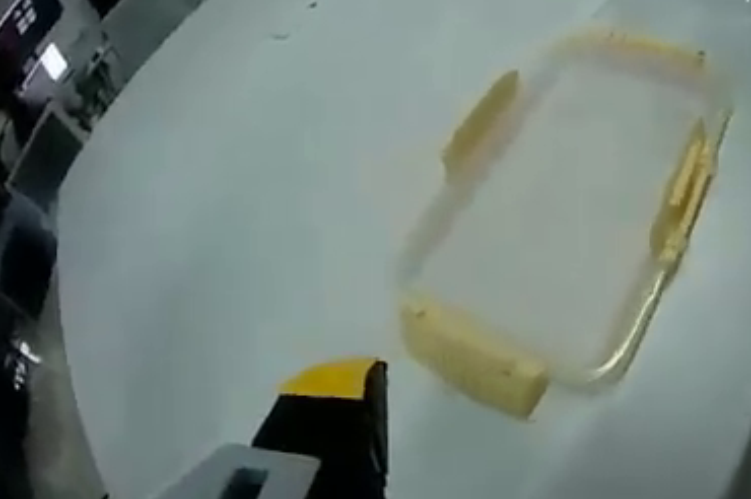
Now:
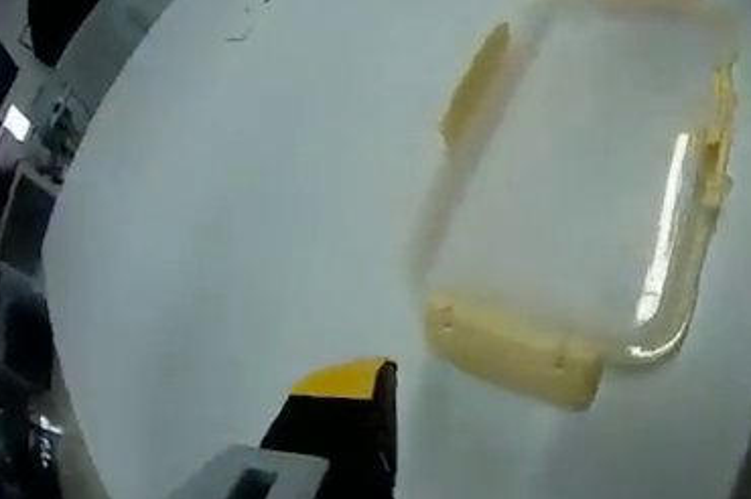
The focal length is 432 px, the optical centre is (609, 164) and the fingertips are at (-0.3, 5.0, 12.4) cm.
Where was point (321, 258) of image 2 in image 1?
[325, 256]
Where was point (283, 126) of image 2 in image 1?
[308, 128]
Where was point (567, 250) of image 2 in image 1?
[537, 278]
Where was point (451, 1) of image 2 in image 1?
[478, 37]
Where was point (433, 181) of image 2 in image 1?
[430, 202]
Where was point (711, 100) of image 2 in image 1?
[686, 165]
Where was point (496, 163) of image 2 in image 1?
[488, 195]
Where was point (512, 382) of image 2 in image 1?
[468, 385]
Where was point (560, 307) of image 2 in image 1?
[522, 326]
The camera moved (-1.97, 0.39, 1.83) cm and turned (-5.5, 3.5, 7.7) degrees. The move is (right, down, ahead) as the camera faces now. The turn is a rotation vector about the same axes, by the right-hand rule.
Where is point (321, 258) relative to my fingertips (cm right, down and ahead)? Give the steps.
Match in image 1: (325, 256)
Lens distortion: too large to triangulate
Estimated depth ~ 16.5 cm
Right of the camera ~ -13.4 cm
Down from the camera ~ 4.4 cm
From the fingertips = (right, down, depth) - fingertips = (-13.4, 4.4, 16.5) - (-0.3, 5.0, 12.4) = (-13.1, -0.6, 4.1) cm
Between the fingers? no
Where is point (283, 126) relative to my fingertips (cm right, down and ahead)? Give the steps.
Match in image 1: (308, 128)
Lens distortion: too large to triangulate
Estimated depth ~ 21.6 cm
Right of the camera ~ -20.7 cm
Down from the camera ~ -2.4 cm
From the fingertips = (right, down, depth) - fingertips = (-20.7, -2.4, 21.6) - (-0.3, 5.0, 12.4) = (-20.4, -7.4, 9.2) cm
Between the fingers? no
